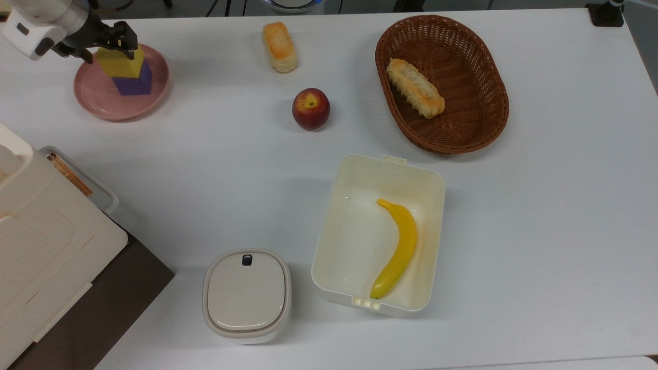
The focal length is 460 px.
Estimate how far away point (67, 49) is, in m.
0.833
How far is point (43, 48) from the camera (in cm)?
69.2
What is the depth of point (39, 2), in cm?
62.3
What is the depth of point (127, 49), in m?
0.844
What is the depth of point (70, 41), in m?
0.742
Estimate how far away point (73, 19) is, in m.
0.689
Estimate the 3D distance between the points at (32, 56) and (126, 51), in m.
0.190
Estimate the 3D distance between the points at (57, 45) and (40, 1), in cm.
19.6
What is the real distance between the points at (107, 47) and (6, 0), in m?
0.211
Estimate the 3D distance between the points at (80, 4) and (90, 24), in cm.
5.1
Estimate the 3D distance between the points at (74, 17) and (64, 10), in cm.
2.3
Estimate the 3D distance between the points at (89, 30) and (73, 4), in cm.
7.0
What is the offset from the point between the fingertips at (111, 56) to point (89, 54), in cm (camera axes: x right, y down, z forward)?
-3.8, -0.1, -0.7
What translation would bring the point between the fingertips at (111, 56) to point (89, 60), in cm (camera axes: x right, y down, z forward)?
-3.6, 1.2, -1.0
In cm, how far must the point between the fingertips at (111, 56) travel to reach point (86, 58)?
4.5
